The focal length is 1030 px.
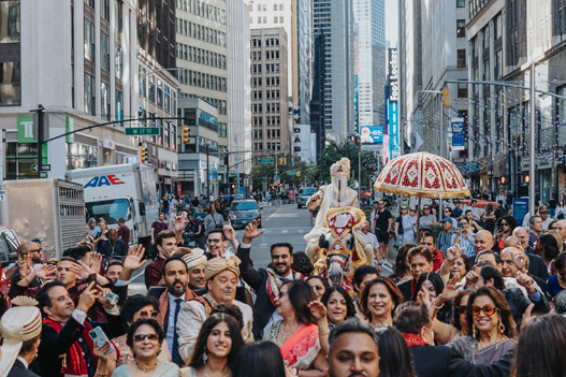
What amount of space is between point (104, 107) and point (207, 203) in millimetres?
11103

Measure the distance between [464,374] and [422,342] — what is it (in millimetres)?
721

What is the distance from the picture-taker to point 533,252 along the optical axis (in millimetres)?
14437

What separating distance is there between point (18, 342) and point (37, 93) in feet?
182

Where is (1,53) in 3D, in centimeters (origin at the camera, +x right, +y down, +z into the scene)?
(-1637, -789, 6107)

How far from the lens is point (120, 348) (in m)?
8.13

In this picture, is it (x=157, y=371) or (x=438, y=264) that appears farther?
(x=438, y=264)

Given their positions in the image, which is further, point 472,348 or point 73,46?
point 73,46

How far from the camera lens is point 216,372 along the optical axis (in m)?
6.32

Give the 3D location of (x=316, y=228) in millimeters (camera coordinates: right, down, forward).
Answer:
(490, 579, 15037)

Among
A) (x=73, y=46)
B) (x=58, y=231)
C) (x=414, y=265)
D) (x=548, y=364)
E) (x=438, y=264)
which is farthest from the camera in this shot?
(x=73, y=46)

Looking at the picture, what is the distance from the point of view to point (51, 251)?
28.7 meters

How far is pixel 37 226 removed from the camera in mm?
29028

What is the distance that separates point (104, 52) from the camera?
239ft

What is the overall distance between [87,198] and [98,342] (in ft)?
100

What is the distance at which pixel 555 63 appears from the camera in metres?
62.2

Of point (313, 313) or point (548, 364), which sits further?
point (313, 313)

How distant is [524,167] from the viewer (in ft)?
224

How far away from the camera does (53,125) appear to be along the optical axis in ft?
199

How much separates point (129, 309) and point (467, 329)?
295 cm

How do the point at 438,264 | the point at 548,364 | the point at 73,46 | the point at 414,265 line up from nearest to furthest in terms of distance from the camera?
the point at 548,364 → the point at 414,265 → the point at 438,264 → the point at 73,46

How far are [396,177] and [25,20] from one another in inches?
1759

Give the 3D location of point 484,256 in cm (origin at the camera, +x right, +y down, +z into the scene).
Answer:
(220, 74, 1117)
